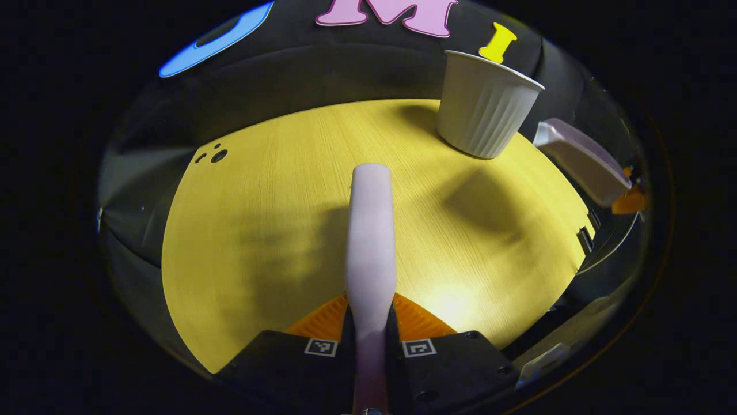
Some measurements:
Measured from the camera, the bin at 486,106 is 200 millimetres away.
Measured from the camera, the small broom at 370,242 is 118 millimetres away.
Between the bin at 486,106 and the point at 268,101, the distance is 458 millimetres.
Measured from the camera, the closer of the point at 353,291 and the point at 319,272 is the point at 353,291.
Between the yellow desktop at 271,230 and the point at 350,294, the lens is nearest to the point at 350,294.
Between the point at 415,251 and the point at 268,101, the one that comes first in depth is the point at 415,251.
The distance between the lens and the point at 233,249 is 193 millimetres.
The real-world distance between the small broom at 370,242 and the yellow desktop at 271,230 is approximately 157 millimetres.
